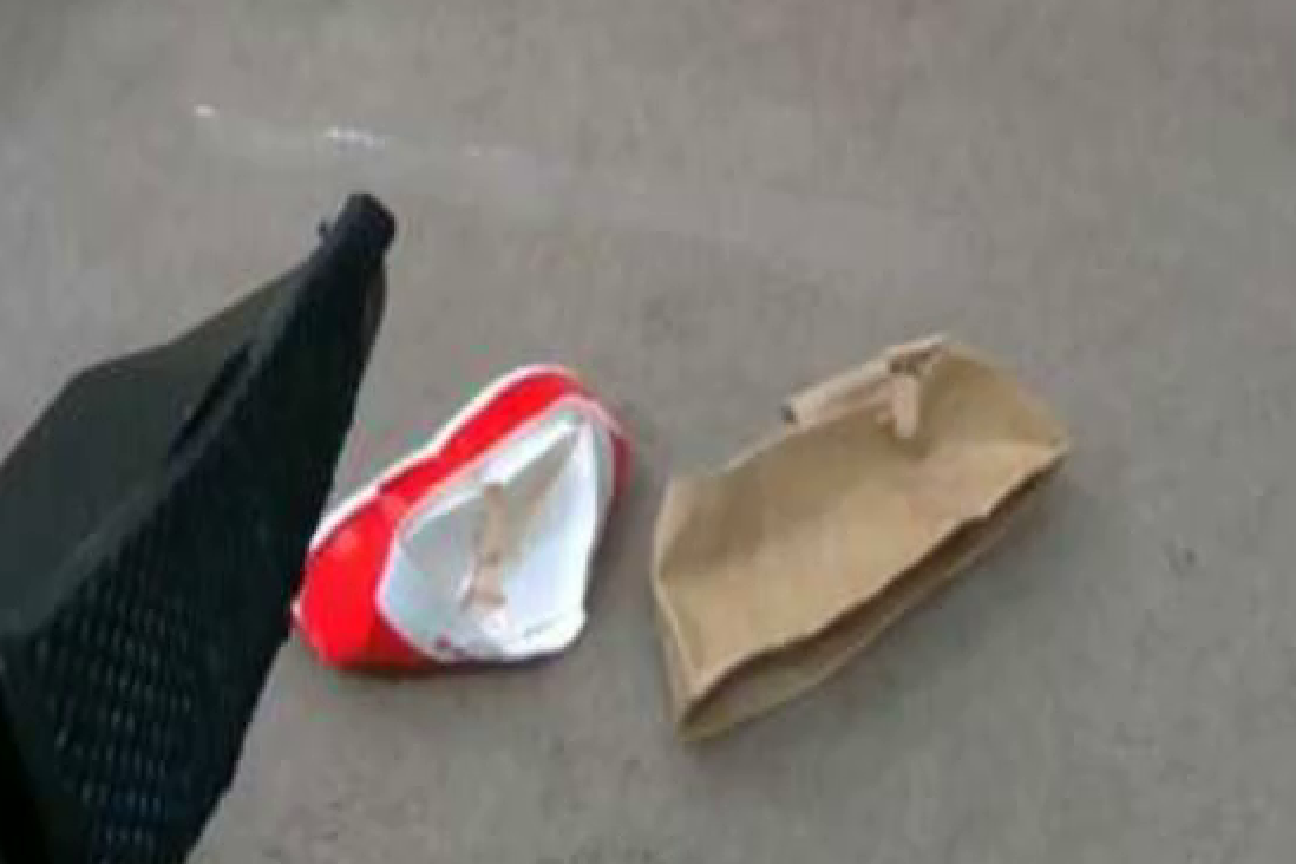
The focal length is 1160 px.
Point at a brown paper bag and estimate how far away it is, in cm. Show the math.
Location: (794, 551)
Edges: (661, 639), (1023, 390)
Apparent span = √((1023 - 661)² + (639 - 390)²) = 439 px
Real span ≈ 19.1 cm
Depth = focal length × real span / apparent span = 1160 × 19.1 / 439 = 50.5 cm
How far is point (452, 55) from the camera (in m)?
0.831
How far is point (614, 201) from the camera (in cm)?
72.5
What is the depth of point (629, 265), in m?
0.688
